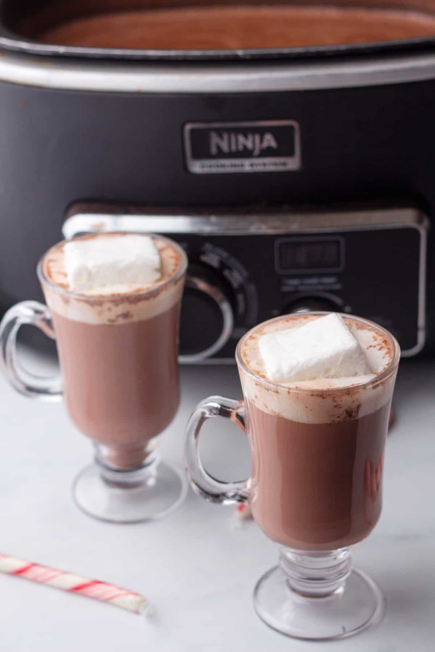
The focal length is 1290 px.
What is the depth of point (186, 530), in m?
0.686
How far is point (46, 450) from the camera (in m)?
0.750
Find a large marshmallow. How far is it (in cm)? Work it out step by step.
Position in the image: (313, 352)
Edges: (261, 355), (361, 349)
Apparent span = sqrt((361 - 261)^2 + (355 - 349)^2) = 100 px
Physical span: about 4.5 cm
Depth = focal length * physical span / apparent span = 1290 * 4.5 / 100 = 58.0 cm
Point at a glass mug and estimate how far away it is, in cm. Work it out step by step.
Position in the image: (308, 487)
Edges: (295, 315), (319, 638)
Apparent span = sqrt((319 - 295)^2 + (638 - 315)^2) = 324 px
Physical span: about 15.2 cm
Depth = focal length * physical span / apparent span = 1290 * 15.2 / 324 = 60.5 cm
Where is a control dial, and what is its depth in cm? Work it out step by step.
Position in the image: (204, 314)
Edges: (201, 360), (208, 267)
Apparent span = sqrt((208 - 201)^2 + (360 - 267)^2) = 93 px
Physical span: about 5.3 cm
Depth = focal length * physical span / apparent span = 1290 * 5.3 / 93 = 73.5 cm
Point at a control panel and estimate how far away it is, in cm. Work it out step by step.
Position in the image: (285, 267)
Edges: (66, 236), (423, 278)
Apparent span = sqrt((423 - 66)^2 + (278 - 236)^2) = 359 px
Physical span: about 20.4 cm
Depth = focal length * physical span / apparent span = 1290 * 20.4 / 359 = 73.3 cm
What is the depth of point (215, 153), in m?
0.711
